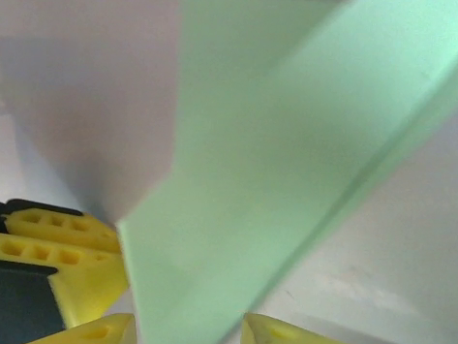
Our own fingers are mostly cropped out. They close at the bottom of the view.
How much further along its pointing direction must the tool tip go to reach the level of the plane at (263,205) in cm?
Looks like 3.9 centimetres.

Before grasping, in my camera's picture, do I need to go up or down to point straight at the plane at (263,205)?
Go up.

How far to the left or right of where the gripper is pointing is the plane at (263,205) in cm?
2.4 centimetres right to line up with the plane at (263,205).

